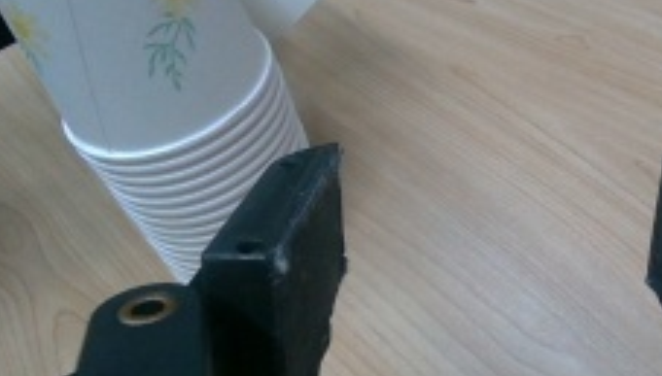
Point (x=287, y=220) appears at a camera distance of 8 cm.
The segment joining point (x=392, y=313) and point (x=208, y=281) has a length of 18 cm.
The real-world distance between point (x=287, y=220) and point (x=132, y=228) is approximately 25 cm.
